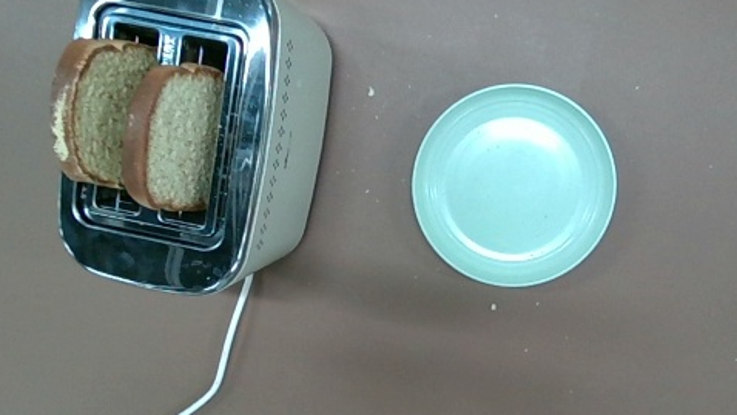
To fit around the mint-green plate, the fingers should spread 199 mm.
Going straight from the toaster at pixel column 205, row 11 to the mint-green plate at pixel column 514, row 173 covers 314 mm.
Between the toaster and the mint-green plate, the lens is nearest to the toaster.
